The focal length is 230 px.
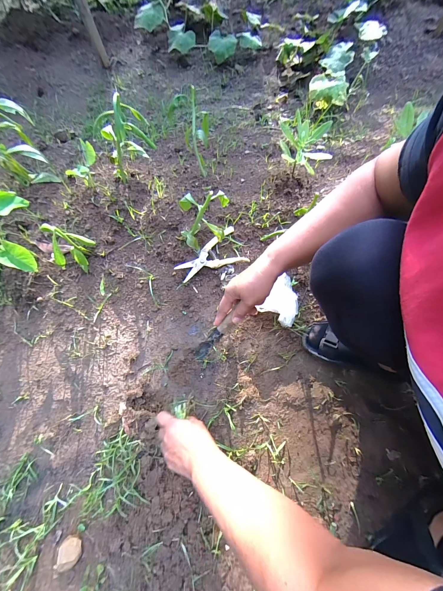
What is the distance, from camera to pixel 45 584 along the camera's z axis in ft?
1.426

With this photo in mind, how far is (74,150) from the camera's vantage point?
33.83 inches

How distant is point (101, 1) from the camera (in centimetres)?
130.9

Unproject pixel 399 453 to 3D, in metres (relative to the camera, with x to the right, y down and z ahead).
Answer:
(0.378, 0.337, 0.497)

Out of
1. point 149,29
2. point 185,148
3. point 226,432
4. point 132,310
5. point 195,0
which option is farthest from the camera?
point 195,0

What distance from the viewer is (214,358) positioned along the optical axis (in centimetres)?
55.7

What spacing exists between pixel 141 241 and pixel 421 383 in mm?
609

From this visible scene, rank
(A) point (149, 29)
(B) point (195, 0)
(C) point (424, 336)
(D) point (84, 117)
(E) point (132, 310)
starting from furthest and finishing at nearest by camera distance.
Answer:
(B) point (195, 0)
(A) point (149, 29)
(D) point (84, 117)
(E) point (132, 310)
(C) point (424, 336)

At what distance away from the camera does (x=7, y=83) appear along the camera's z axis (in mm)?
1075

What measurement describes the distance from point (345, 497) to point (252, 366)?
315 mm

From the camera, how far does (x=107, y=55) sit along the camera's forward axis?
1.117 meters

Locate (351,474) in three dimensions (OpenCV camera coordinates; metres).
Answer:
(0.274, 0.377, 0.491)

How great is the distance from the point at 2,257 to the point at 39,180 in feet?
1.117

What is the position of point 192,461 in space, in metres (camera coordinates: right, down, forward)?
(-0.043, 0.244, 0.340)

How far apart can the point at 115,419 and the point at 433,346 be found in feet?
1.838

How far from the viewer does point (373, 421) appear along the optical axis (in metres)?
0.520

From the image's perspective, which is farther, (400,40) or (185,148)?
(400,40)

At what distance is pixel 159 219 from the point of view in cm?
61.6

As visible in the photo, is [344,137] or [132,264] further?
[344,137]

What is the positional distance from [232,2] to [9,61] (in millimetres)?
1195

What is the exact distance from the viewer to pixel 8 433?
50.6 centimetres

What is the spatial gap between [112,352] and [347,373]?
1.846ft

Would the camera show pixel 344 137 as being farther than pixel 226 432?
Yes
